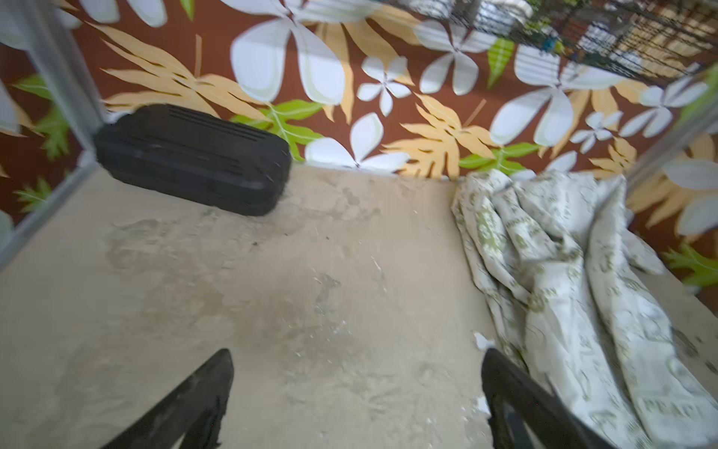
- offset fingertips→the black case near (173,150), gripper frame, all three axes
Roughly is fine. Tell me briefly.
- 10 inches left, 1 inch up and 11 inches forward in the gripper frame.
